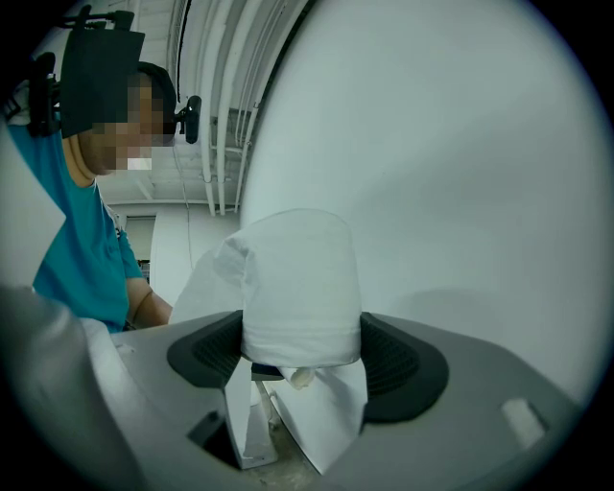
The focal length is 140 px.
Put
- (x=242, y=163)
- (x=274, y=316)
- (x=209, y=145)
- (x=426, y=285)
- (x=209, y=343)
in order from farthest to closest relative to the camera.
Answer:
(x=242, y=163)
(x=209, y=145)
(x=426, y=285)
(x=274, y=316)
(x=209, y=343)

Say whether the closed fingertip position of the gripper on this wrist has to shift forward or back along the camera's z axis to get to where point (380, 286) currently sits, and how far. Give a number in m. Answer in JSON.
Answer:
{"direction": "forward", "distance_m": 0.089}

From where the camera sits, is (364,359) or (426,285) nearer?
(364,359)

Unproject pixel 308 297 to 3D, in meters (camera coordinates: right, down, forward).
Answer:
(0.002, 0.030, 0.073)

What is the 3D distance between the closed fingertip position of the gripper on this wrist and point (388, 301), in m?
0.150

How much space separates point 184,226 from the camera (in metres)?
2.072

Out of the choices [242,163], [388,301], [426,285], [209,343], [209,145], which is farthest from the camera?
[242,163]

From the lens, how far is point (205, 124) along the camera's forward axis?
865mm

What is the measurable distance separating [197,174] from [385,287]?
2465 millimetres

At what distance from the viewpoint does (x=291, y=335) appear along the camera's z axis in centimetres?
6.6

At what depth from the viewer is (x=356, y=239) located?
0.240m

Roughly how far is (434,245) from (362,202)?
13.0cm

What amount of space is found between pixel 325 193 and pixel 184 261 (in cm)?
261.2

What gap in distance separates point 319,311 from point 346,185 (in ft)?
0.814

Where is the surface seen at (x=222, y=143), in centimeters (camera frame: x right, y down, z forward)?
(-77.6, -91.3, 109.6)

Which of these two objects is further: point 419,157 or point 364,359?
point 419,157

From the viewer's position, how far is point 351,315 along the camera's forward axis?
0.074 metres

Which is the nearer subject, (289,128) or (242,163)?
(289,128)

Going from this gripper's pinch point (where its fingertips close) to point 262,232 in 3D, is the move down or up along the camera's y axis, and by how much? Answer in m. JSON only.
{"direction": "up", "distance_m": 0.058}

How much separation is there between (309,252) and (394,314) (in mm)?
176

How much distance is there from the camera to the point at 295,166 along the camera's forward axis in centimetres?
47.2

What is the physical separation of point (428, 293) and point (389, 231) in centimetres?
9.6

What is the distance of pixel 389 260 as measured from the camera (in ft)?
0.601

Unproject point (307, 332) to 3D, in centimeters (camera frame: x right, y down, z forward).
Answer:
(0.1, 4.7, 6.6)

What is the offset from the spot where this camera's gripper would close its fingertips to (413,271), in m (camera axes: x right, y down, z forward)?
(0.142, -0.014, 0.046)

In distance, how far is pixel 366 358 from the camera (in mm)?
66

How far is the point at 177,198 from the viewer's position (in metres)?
1.949
